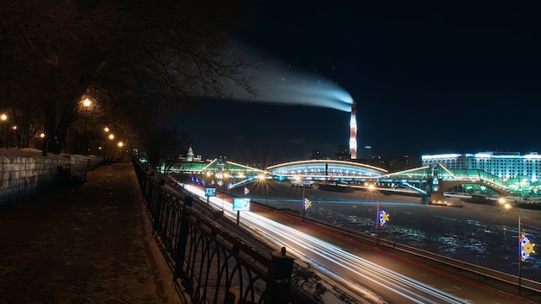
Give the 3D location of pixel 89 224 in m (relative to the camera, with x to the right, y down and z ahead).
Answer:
(-4.36, 1.76, 9.23)

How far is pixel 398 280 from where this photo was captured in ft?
87.4

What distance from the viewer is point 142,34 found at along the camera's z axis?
40.7ft

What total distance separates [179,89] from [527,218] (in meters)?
85.5

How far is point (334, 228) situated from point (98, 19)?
4502 centimetres

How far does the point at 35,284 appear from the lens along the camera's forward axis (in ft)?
16.0

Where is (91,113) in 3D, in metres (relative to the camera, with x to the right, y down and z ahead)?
(-13.81, -2.96, 29.52)

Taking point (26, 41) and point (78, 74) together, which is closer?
point (26, 41)

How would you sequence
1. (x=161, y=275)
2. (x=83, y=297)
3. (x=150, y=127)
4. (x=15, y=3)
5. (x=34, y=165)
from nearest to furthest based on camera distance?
1. (x=83, y=297)
2. (x=161, y=275)
3. (x=15, y=3)
4. (x=34, y=165)
5. (x=150, y=127)

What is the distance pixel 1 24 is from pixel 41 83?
20.4 ft

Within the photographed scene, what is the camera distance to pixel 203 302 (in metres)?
3.80

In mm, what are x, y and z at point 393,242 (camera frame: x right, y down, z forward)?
(13794, 10116, 42938)

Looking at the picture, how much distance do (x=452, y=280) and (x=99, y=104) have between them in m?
27.6

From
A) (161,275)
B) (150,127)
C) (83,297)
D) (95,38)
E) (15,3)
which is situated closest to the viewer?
(83,297)

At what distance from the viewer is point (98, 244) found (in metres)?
7.27

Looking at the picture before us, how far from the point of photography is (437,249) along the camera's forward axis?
4366cm

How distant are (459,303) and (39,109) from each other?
1111 inches

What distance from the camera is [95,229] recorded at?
8742mm

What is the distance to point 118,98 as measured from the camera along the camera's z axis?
61.9 ft

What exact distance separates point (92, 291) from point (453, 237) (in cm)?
5631

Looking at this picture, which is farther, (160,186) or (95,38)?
(95,38)

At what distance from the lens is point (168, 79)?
1398 centimetres

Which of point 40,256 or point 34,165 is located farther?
point 34,165
